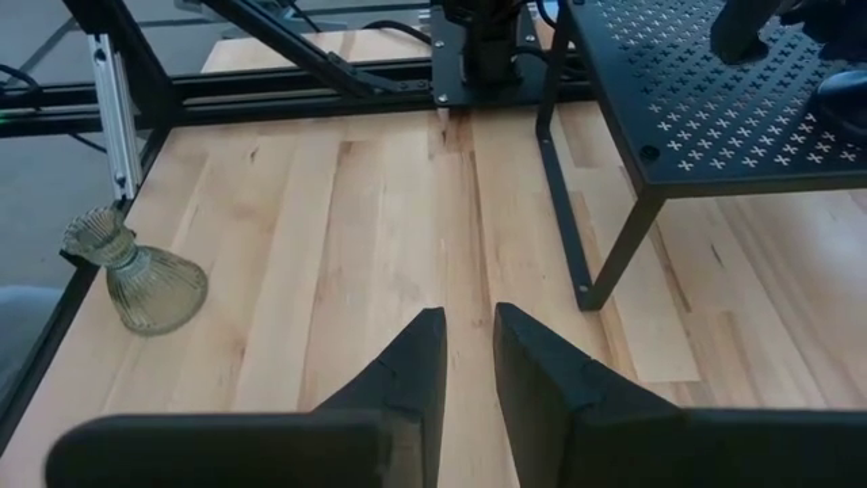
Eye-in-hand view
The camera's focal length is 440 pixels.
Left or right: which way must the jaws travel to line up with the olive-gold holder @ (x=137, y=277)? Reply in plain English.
left
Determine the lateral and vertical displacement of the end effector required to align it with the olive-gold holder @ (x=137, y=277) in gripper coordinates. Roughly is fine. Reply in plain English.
Shift 220 millimeters left and 75 millimeters down.
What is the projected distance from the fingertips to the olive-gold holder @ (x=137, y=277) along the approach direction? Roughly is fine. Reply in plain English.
It's 188 millimeters.
